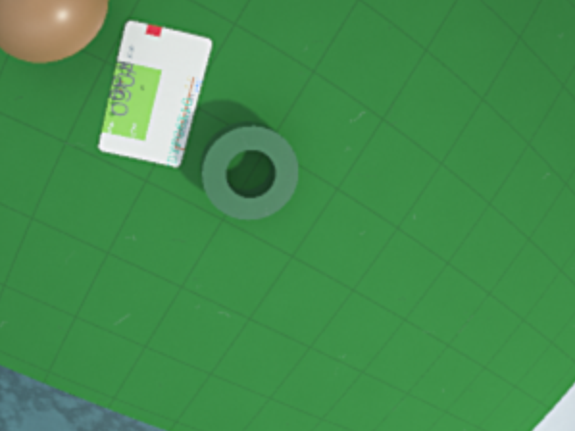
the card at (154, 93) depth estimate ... 31 centimeters.
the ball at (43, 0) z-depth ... 22 centimeters.
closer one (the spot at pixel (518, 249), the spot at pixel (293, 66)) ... The spot at pixel (293, 66).
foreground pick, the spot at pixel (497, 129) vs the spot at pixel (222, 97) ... The spot at pixel (222, 97).
